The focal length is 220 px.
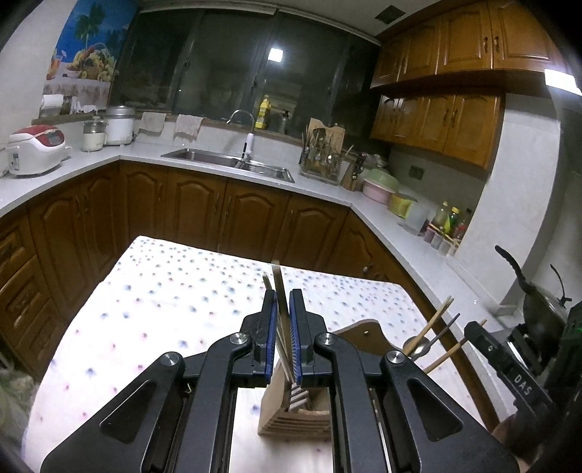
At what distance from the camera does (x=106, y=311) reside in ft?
0.93

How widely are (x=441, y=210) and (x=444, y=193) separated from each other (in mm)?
189

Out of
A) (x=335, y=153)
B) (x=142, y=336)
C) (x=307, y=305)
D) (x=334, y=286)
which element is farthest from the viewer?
(x=335, y=153)

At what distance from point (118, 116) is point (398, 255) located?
5.965ft

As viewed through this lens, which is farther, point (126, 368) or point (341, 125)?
point (341, 125)

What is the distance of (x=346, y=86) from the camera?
154.1 cm

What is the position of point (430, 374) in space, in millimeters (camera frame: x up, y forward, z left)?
(-285, 327, -316)

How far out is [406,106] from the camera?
3.772ft

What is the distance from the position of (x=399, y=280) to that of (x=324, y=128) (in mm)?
1138

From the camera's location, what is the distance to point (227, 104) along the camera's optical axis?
1555 mm

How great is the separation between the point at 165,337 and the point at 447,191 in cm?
152.3

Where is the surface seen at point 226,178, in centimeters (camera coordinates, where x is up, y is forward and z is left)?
(32.2, 115.0, 28.5)

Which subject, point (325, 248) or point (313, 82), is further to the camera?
point (313, 82)

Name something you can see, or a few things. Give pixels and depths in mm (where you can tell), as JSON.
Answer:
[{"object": "spoon", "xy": [418, 347], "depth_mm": 196}, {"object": "table", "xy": [153, 291], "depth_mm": 368}, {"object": "wooden holder", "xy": [291, 418], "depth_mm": 166}, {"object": "fork", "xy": [280, 313]}]

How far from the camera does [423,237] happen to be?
100.9cm

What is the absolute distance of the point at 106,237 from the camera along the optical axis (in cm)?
108.1

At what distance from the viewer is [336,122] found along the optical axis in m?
1.67

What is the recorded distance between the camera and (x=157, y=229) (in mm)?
1246
